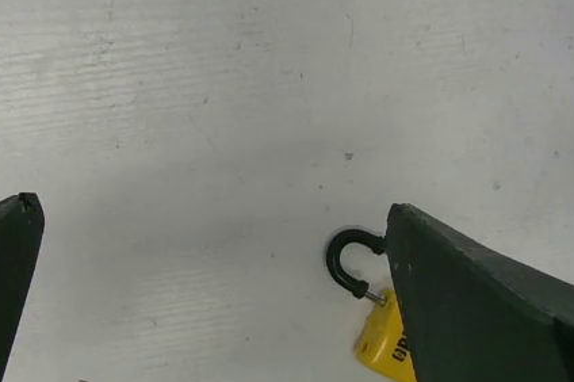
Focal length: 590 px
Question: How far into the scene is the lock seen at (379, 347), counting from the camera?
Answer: 12.3 inches

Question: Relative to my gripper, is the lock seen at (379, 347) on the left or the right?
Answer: right

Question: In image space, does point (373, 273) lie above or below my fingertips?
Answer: below

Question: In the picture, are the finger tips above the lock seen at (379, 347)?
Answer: yes

